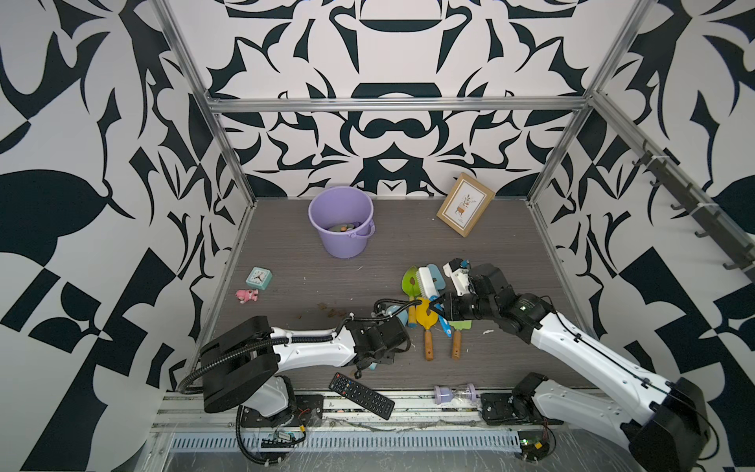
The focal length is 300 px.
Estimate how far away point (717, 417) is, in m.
0.599
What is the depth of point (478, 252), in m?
1.089
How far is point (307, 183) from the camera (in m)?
1.213
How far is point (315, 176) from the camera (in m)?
1.183
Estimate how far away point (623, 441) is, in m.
0.474
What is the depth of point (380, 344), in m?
0.644
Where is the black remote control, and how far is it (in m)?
(378, 404), 0.747 m
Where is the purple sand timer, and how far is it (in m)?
(441, 394), 0.749 m
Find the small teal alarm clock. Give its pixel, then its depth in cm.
(260, 278), 97.3 cm
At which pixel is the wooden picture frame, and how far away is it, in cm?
(465, 201), 109.2 cm
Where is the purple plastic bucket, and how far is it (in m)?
(343, 221), 1.117 m
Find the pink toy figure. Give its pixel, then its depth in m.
(243, 296), 0.931 m
